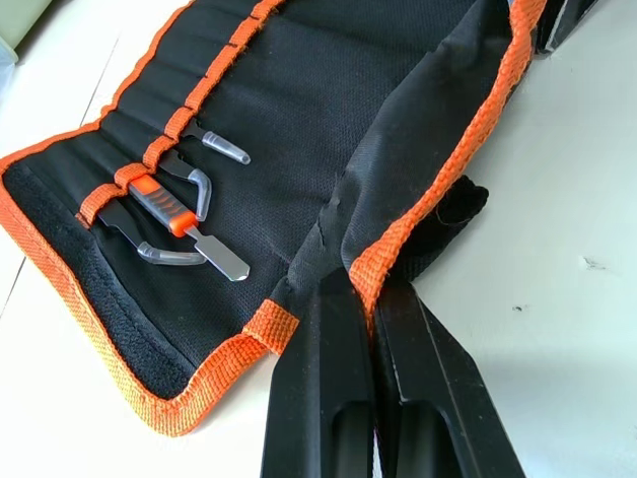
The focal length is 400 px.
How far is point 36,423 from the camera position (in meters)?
0.13

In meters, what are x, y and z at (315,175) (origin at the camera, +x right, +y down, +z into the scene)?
(-0.001, -0.020, 0.125)

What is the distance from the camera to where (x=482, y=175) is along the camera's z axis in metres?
0.11

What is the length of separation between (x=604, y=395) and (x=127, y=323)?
123 mm

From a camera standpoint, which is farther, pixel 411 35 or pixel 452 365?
pixel 411 35

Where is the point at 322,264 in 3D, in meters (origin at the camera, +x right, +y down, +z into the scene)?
(0.001, 0.007, 0.104)

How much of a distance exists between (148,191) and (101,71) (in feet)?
0.43

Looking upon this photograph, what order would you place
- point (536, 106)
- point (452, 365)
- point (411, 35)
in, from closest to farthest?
point (452, 365)
point (536, 106)
point (411, 35)

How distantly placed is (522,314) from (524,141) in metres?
0.05

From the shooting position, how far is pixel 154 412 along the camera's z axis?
10.7 centimetres

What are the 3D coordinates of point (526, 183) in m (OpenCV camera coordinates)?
(0.053, -0.014, 0.102)

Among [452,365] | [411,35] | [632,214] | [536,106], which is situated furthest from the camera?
[411,35]

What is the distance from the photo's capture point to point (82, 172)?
0.536 ft

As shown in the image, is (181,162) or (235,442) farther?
(181,162)

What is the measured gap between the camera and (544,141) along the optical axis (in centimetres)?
10.4

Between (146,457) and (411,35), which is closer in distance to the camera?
(146,457)

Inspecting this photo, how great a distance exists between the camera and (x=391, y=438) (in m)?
0.06

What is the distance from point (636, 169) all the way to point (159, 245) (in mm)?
137

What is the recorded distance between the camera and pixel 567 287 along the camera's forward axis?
9.0 centimetres

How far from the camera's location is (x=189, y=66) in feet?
0.58

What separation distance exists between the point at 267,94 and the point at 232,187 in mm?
41

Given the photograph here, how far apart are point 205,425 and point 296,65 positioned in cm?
12.5

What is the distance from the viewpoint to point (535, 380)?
85 mm
